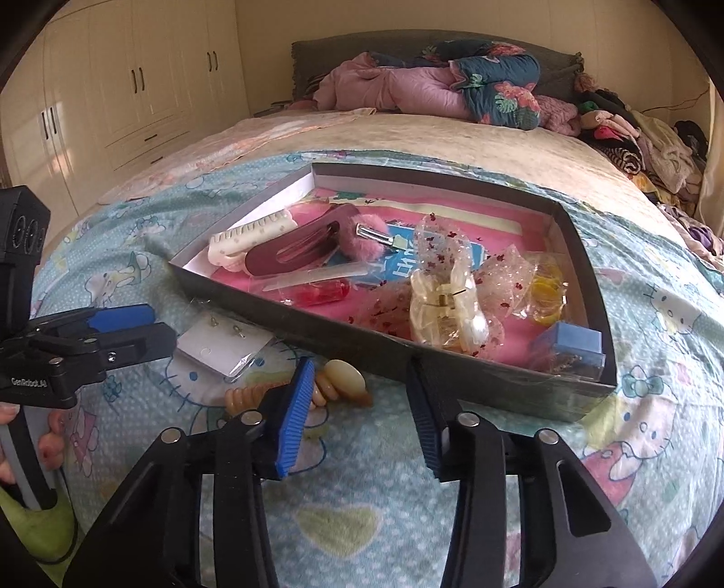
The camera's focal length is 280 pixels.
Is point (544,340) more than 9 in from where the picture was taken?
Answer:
no
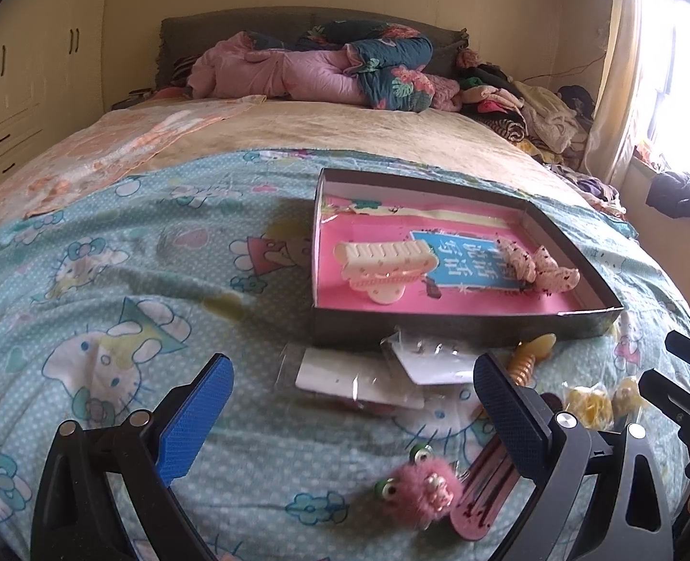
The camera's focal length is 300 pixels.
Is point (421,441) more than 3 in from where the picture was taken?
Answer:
yes
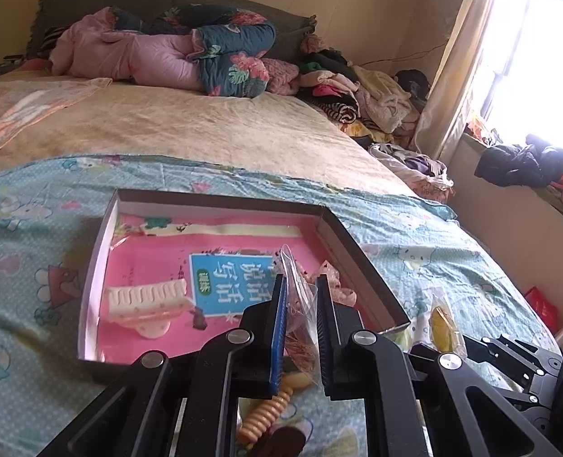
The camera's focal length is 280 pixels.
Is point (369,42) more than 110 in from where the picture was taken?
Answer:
no
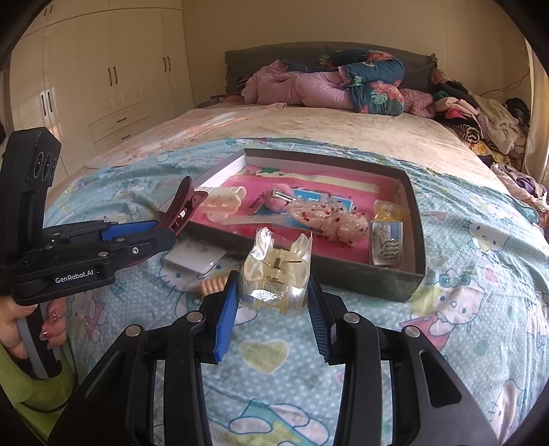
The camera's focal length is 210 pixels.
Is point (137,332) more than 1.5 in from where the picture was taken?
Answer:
yes
